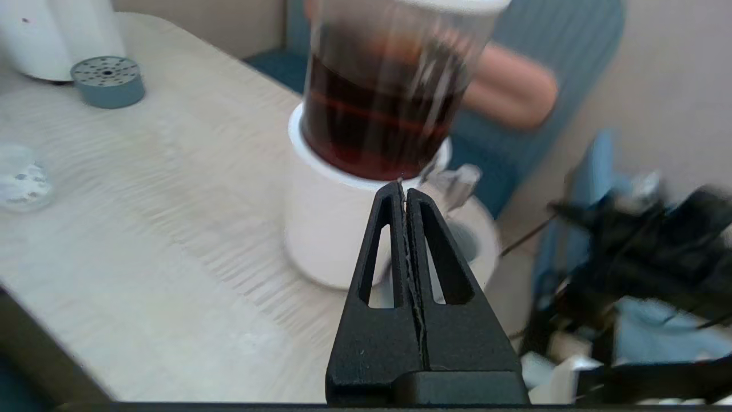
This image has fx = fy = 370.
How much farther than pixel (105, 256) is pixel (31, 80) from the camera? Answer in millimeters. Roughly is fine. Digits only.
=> 238
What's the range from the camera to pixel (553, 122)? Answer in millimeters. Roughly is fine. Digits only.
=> 1176
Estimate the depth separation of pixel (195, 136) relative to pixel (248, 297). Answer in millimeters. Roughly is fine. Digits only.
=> 222
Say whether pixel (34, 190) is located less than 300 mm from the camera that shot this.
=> Nope.
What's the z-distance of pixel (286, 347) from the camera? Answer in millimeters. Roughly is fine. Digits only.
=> 525
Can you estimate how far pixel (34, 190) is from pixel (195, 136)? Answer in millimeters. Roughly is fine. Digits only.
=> 295
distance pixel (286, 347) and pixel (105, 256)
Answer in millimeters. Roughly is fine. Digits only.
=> 315
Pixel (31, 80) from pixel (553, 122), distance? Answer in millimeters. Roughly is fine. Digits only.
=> 1378
